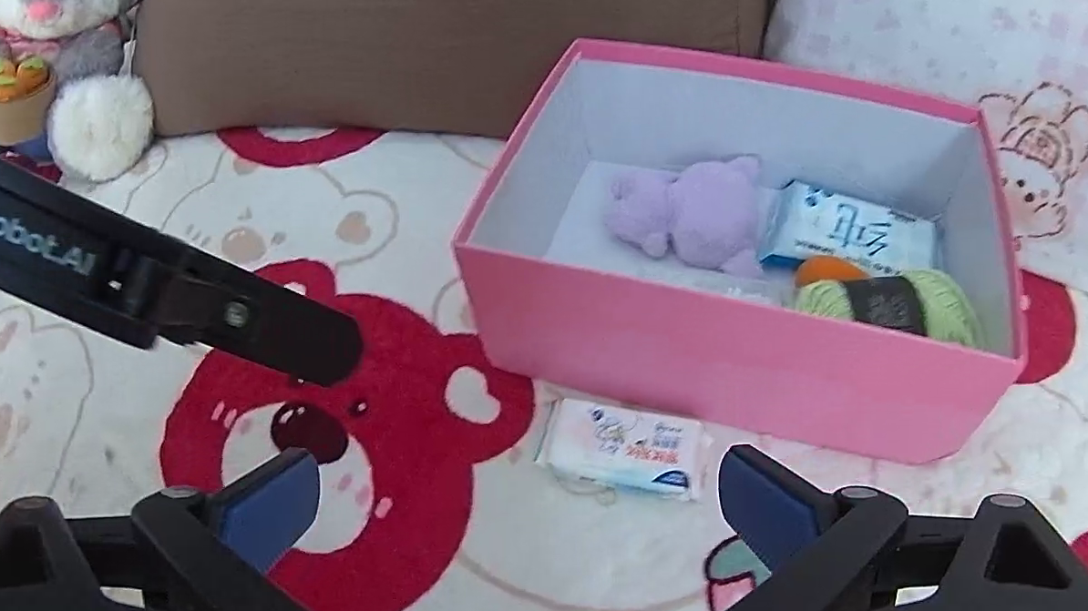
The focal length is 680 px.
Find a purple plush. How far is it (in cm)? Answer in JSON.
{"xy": [684, 215], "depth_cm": 42.6}
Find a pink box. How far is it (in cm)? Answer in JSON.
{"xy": [707, 351], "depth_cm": 32.0}
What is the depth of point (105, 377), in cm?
43.9
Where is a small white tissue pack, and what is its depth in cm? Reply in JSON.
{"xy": [622, 449], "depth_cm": 34.8}
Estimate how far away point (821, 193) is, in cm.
43.0
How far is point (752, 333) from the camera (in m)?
0.297
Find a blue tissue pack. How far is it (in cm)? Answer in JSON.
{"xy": [848, 233], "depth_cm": 41.2}
